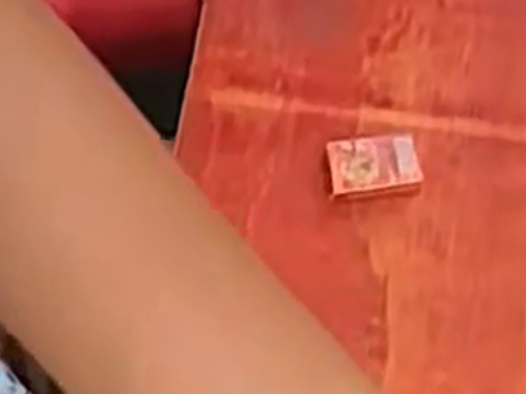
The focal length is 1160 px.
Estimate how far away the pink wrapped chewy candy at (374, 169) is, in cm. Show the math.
Endpoints: (327, 171), (419, 160)
True span ≈ 2.7 cm
Span in the image = √((419 - 327)² + (171 - 160)²) = 93 px
Depth = focal length × true span / span in the image = 1160 × 2.7 / 93 = 33.7 cm
